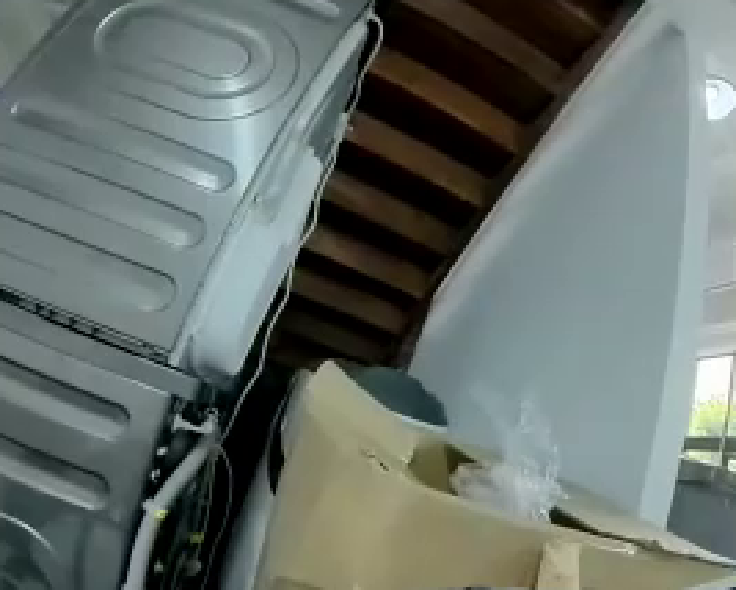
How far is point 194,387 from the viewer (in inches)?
21.28

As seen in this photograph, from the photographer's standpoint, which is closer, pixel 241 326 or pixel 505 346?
pixel 241 326

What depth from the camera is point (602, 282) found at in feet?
3.39

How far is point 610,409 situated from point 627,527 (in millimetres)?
445

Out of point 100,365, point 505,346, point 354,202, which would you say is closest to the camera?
point 100,365

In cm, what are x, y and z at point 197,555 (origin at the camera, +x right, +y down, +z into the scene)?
(-39.4, 53.8, 77.7)

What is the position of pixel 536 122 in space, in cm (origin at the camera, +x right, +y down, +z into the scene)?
(64.9, -72.5, 160.0)

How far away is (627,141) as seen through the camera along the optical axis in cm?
121.1

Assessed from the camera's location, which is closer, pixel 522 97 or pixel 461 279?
pixel 522 97

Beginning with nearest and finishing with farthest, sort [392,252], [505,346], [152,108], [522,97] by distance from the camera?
1. [152,108]
2. [505,346]
3. [522,97]
4. [392,252]

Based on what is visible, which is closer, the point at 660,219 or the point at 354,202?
the point at 660,219

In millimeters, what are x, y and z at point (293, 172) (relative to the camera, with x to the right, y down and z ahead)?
(-138, -227, 790)

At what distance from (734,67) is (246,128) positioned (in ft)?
5.21

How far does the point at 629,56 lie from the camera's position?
143.0 centimetres

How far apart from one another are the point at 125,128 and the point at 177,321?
30.6cm

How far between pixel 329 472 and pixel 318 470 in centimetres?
3.5

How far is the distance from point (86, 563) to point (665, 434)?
38.98 inches

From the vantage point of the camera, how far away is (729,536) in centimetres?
75.7

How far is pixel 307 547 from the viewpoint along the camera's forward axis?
0.34 m

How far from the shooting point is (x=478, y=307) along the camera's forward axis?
182.8 centimetres

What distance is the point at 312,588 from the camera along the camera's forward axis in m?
0.25

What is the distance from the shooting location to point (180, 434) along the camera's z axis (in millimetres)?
573

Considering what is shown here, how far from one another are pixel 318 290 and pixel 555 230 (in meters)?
1.20
